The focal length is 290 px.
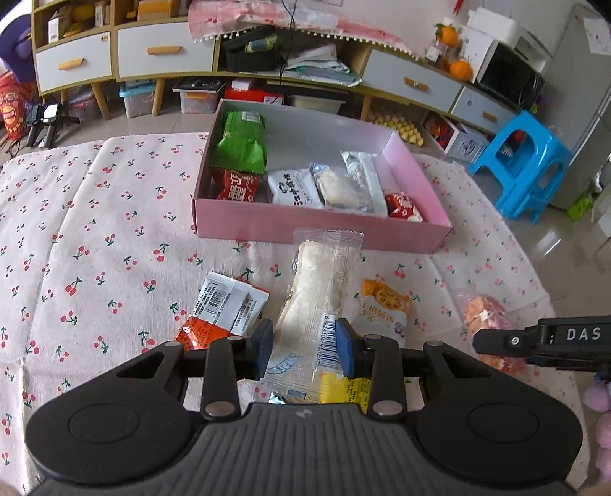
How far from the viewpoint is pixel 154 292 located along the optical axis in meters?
0.196

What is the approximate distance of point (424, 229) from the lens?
0.259 meters

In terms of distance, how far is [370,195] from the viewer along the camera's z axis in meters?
0.280

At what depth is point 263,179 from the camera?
0.281 metres

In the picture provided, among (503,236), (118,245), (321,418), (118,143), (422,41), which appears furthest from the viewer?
(422,41)

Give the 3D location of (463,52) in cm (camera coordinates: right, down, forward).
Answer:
(72.7, -93.7, 87.2)

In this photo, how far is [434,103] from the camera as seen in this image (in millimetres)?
1014

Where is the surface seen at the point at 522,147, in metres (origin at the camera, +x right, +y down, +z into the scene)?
(1.186, -0.609, 1.107)

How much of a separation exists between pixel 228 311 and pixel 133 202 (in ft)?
0.511

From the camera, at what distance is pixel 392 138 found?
14.74 inches

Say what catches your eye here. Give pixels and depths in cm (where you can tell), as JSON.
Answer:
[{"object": "pink box", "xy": [261, 221], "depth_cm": 22.7}, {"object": "green packet", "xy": [241, 145], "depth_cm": 25.9}, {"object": "long clear-wrapped white pastry", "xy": [317, 282]}, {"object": "white barcode label", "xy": [225, 309], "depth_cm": 19.3}, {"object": "blue plastic stool", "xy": [527, 164]}]

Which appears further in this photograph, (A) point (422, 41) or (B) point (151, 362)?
(A) point (422, 41)

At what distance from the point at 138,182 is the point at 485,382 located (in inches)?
12.59

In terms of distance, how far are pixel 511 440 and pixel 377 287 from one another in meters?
0.204

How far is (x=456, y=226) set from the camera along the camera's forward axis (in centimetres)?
34.2

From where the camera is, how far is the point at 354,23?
0.767 metres

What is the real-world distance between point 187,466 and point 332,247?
0.154 m

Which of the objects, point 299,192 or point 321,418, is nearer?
point 321,418
